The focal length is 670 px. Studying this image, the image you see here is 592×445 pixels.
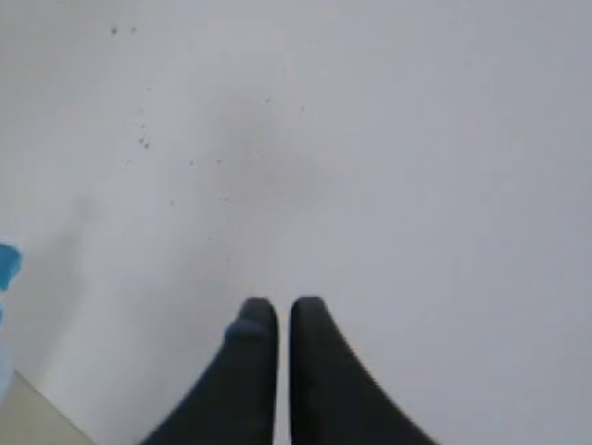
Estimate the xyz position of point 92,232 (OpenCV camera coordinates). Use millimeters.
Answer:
(-229, 11, 757)

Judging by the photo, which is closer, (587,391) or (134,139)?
(587,391)

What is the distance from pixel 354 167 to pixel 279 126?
87 mm

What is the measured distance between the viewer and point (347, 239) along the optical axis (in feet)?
2.070

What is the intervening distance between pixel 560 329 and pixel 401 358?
138mm

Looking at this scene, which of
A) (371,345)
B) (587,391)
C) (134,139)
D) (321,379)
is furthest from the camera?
(134,139)

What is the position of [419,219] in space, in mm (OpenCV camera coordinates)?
(111, -3, 602)

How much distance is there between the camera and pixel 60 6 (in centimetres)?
75.4

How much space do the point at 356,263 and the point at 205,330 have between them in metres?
0.184

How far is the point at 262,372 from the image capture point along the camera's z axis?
91 millimetres

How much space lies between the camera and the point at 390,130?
23.84 inches

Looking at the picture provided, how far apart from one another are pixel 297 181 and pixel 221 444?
1.900 ft

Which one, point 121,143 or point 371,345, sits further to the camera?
point 121,143

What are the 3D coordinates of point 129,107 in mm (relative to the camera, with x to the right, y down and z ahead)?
(-183, -126, 726)

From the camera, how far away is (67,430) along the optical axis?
2.524 ft

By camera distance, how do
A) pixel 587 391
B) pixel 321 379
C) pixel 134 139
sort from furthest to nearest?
pixel 134 139 > pixel 587 391 > pixel 321 379

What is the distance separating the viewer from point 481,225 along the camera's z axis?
0.579 metres

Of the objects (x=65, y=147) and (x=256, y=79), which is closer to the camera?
(x=256, y=79)

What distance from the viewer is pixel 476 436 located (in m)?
0.596

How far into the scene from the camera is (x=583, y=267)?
1.797 ft

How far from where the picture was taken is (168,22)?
0.694 metres

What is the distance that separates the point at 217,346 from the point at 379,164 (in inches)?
10.05
